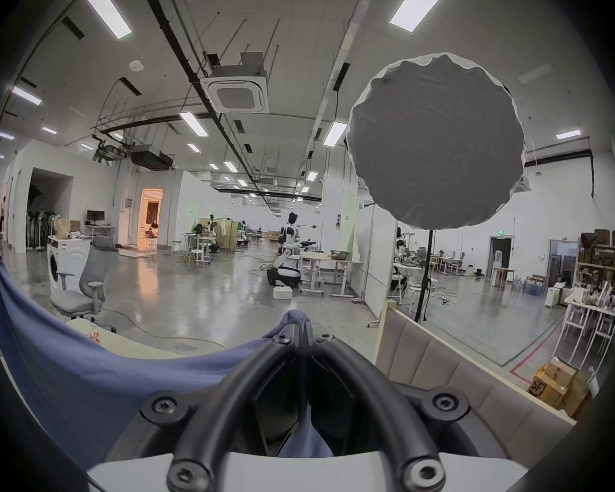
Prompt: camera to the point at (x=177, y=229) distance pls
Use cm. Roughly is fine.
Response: 567 centimetres

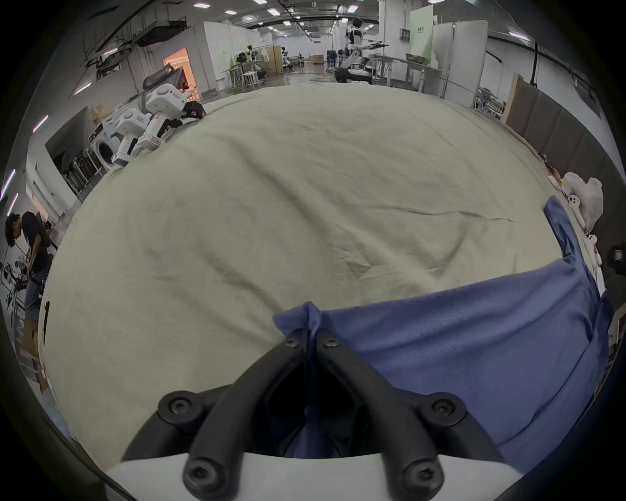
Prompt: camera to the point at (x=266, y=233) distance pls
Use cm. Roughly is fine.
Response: 14 centimetres

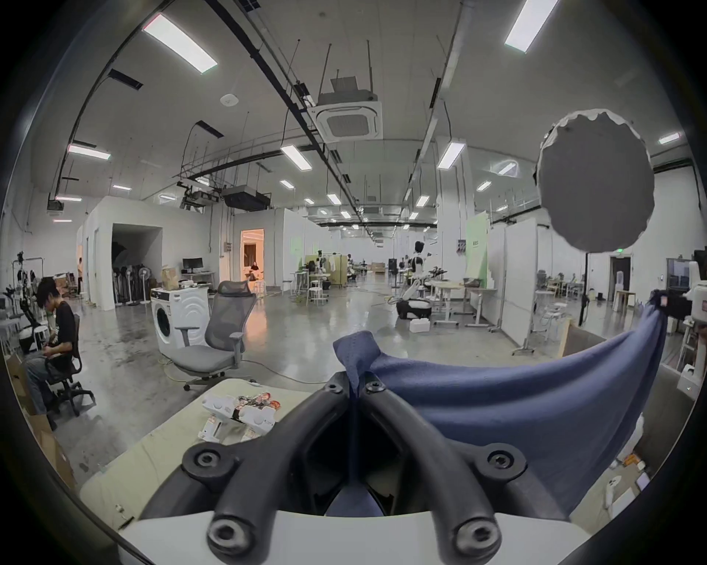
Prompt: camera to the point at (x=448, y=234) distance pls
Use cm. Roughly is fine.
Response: 534 centimetres

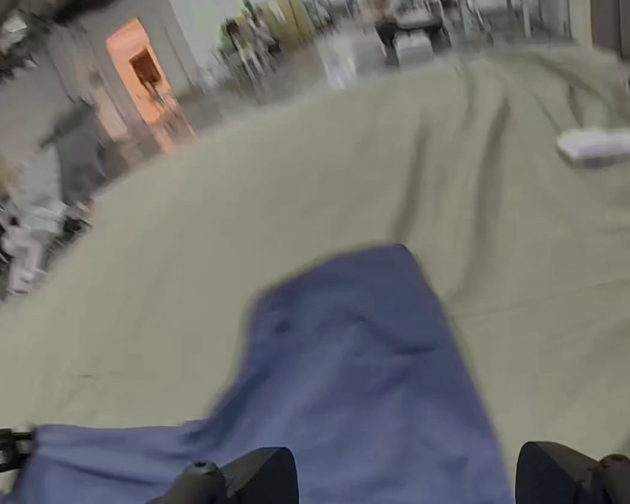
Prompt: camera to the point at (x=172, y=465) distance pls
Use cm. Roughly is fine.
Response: 22 centimetres

